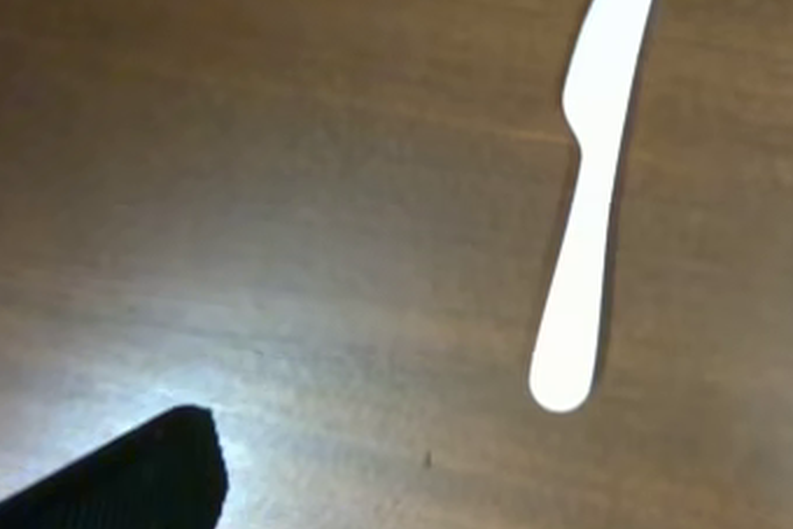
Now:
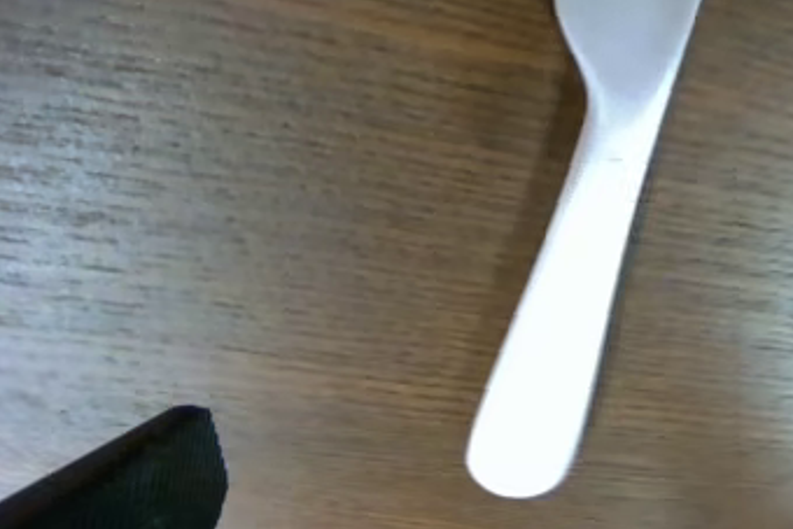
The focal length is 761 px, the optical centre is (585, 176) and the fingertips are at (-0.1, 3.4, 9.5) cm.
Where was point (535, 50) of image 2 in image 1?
[556, 132]
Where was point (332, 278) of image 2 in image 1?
[450, 263]
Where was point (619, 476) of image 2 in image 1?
[634, 410]
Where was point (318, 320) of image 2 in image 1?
[444, 290]
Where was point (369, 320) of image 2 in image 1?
[475, 290]
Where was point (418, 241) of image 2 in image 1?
[502, 240]
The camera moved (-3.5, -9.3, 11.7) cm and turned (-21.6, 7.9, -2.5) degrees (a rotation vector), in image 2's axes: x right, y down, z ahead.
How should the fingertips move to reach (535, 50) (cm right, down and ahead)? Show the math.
In image 1: (556, 132)
Lens distortion: small
Corrected for the turn = (556, 132) rotated by (21.6, -7.9, 2.5) degrees = (449, -185)
Disparity in y = -185 − 50 = -235 px
Pixels from centre = -185 − 176 = -361 px
Depth = (focal length × move down − pixels from centre × move ahead) / disparity = (761 × (-9.3) − (-361) × 11.7) / (-235) = (-7077.3 − (-4223.7)) / (-235) = -2853.6 / (-235) = 12.1 cm
Right of the camera = (x − centre x) × depth / focal length = (535 − 585) × 12.1 / 761 = -0.8 cm
Down from the camera = (y − centre y) × depth / focal length = (50 − 176) × 12.1 / 761 = -2.0 cm
Offset = (right, down, depth) − fingertips = (-0.8, -2.0, 12.1) − (-0.1, 3.4, 9.5) = (-0.7, -5.4, 2.6) cm
Is that point where the fingertips would close? no
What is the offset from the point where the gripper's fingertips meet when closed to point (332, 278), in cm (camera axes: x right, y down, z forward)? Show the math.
In image 1: (450, 263)
Lens distortion: small
Corrected for the turn = (450, 263) rotated by (21.6, -7.9, 2.5) degrees = (334, -41)
Disparity in y = -41 − 278 = -319 px
Pixels from centre = -41 − 176 = -217 px
Depth = (focal length × move down − pixels from centre × move ahead) / disparity = (761 × (-9.3) − (-217) × 11.7) / (-319) = (-7077.3 − (-2538.9)) / (-319) = -4538.4 / (-319) = 14.2 cm
Right of the camera = (x − centre x) × depth / focal length = (332 − 585) × 14.2 / 761 = -4.7 cm
Down from the camera = (y − centre y) × depth / focal length = (278 − 176) × 14.2 / 761 = 1.9 cm
Offset = (right, down, depth) − fingertips = (-4.7, 1.9, 14.2) − (-0.1, 3.4, 9.5) = (-4.6, -1.5, 4.7) cm
Is that point where the fingertips would close? no
